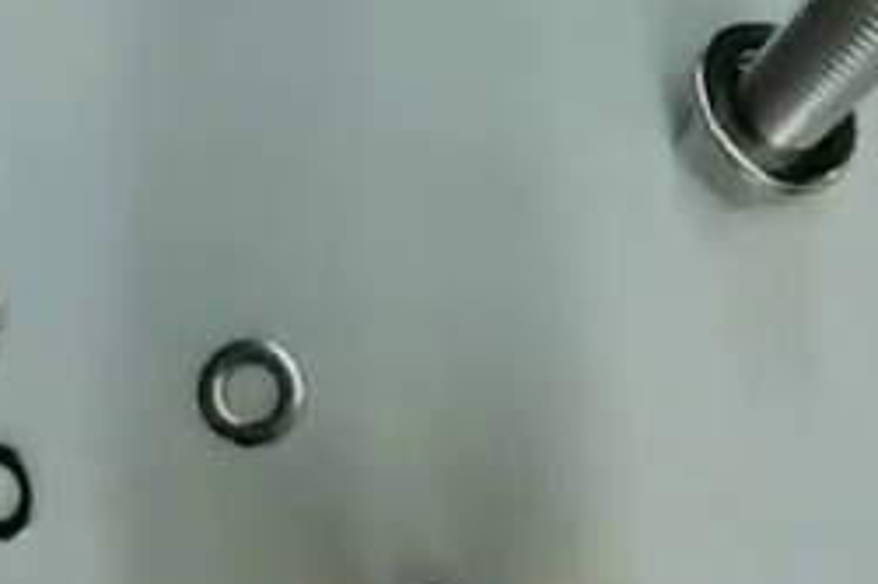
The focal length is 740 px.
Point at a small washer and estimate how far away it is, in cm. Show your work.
Location: (253, 351)
Opposite edges: (251, 340), (251, 445)
Size in pixels = 445 - 340 = 105 px
Physical size: about 1.9 cm
Distance = focal length * physical size / size in pixels = 740 * 1.9 / 105 = 13.4 cm
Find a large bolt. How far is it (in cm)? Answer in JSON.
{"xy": [774, 89], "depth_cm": 11.3}
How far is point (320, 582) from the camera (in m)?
0.126
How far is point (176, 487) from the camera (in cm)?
13.0
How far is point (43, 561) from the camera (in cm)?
12.6
